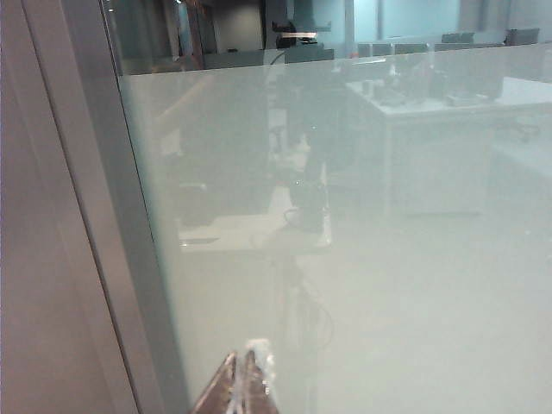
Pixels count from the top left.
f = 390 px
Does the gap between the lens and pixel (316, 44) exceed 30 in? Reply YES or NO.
NO.
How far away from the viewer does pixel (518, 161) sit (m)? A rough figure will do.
0.35
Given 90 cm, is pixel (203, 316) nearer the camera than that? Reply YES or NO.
YES.
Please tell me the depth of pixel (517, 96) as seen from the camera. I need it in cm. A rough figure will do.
33
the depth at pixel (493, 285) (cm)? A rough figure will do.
40
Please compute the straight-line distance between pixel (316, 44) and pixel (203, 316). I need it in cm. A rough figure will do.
30
